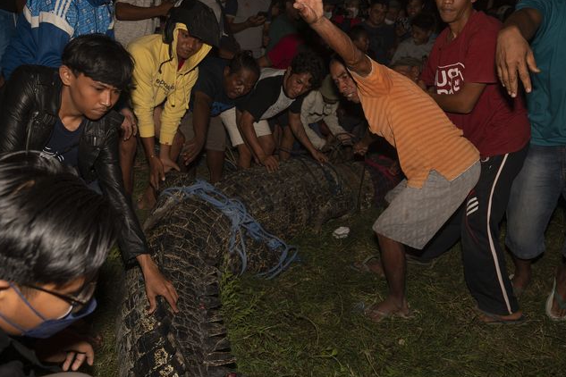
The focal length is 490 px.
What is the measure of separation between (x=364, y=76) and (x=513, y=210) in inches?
56.8

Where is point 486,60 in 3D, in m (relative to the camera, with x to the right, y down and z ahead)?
(1.17, -0.73, 2.75)

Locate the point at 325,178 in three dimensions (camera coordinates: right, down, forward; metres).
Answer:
(0.38, -0.09, 4.38)

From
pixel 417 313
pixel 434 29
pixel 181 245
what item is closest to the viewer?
pixel 181 245

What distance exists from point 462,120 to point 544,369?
162cm

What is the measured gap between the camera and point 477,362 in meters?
3.01

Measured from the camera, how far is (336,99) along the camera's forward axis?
5.00 metres

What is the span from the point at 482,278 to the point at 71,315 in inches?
101

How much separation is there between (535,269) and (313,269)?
1.84m

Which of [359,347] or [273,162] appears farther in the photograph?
[273,162]

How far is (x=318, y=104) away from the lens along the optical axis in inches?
204

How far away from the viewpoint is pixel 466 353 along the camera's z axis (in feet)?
10.1

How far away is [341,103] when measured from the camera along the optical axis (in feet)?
18.9

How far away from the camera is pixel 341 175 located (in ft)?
14.8

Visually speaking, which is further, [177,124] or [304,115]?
[304,115]

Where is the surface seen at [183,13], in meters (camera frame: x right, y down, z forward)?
(-0.73, -1.29, 3.61)

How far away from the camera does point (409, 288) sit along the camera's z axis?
3.67 m

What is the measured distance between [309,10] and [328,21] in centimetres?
11

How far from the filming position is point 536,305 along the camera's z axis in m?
3.53

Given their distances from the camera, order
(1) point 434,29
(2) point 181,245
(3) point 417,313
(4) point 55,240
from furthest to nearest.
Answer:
(1) point 434,29
(3) point 417,313
(2) point 181,245
(4) point 55,240

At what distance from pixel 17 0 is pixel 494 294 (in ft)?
14.4

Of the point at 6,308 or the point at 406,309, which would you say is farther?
the point at 406,309

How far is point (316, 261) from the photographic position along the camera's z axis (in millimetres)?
3944
